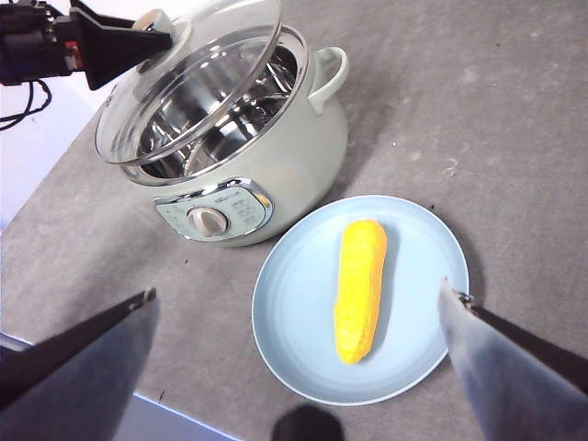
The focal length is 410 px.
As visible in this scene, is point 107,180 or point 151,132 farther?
point 107,180

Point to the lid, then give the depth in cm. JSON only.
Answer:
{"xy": [194, 74], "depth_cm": 50.1}

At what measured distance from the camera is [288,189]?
41.1cm

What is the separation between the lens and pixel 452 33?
54.5 centimetres

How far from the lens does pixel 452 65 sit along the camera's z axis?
0.510 meters

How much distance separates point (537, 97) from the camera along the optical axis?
0.428 meters

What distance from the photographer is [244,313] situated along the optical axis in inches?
16.91

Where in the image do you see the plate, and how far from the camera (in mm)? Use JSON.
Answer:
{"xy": [294, 277], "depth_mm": 421}

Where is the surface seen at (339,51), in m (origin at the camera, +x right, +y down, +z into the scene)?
(0.037, -0.163, 0.404)

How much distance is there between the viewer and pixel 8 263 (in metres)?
0.688

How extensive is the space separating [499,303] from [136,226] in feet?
1.578

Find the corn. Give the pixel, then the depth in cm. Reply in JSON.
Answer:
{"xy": [360, 288], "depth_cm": 35.0}

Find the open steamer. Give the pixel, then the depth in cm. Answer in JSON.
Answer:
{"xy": [277, 165], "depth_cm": 39.1}

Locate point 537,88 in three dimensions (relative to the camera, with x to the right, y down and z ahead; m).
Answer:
(0.247, -0.137, 0.436)

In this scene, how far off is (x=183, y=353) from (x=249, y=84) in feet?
0.921

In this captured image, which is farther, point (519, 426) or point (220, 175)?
point (220, 175)

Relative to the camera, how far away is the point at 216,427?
37.1cm

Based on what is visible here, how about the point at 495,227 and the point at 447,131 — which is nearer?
the point at 495,227

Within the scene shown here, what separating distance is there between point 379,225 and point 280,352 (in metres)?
0.147

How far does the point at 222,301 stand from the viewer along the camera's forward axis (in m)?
0.451

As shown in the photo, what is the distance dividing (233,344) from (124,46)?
1.075ft
